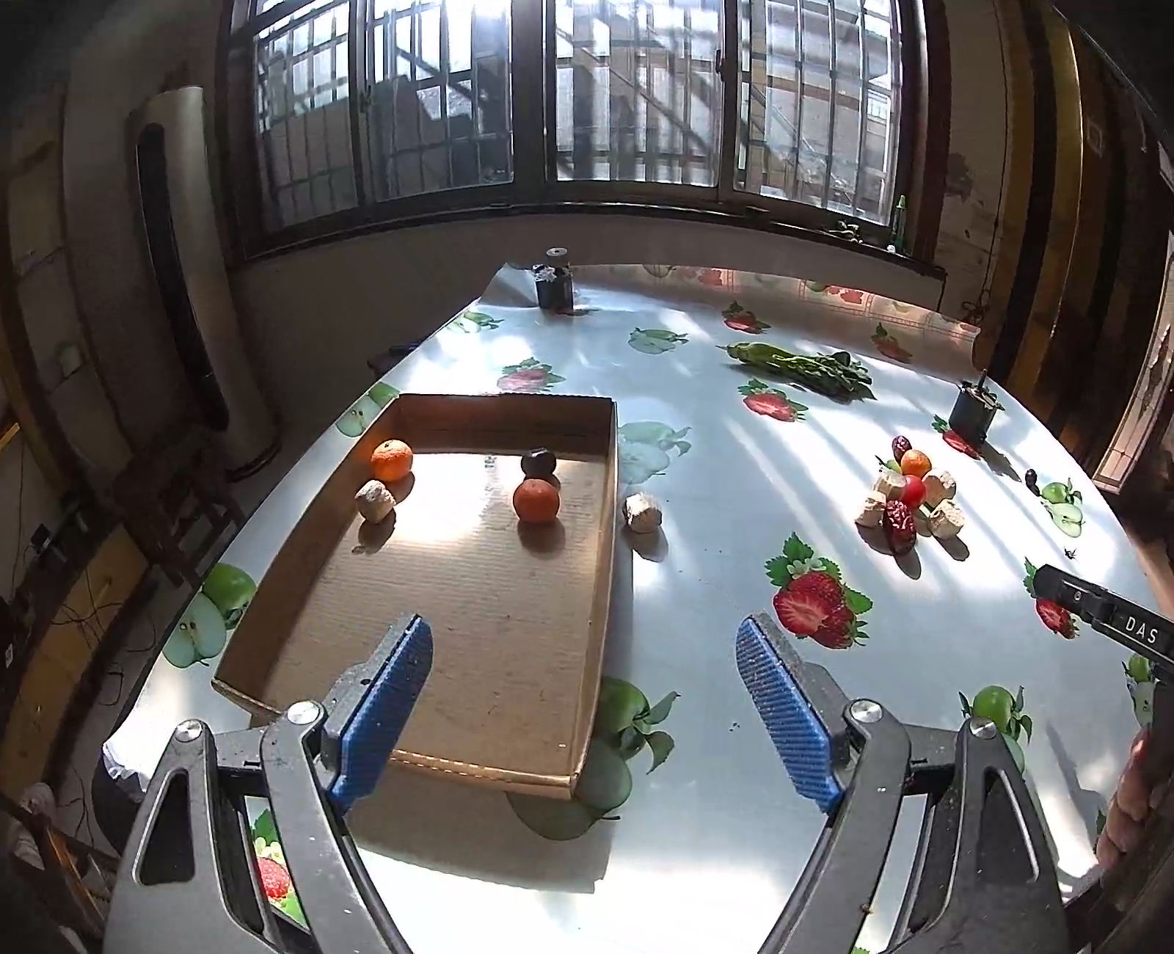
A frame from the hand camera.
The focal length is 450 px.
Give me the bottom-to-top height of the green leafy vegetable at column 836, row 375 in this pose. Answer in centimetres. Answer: 2.8 centimeters
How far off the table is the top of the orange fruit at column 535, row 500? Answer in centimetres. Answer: 2.9 centimeters
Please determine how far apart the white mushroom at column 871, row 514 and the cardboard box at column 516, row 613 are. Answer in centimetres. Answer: 26.9 centimeters
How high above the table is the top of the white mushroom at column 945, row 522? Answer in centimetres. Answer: 2.3 centimeters
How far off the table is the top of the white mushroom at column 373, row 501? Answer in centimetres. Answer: 3.0 centimeters
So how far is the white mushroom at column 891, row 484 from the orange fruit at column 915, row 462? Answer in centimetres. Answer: 7.6 centimeters
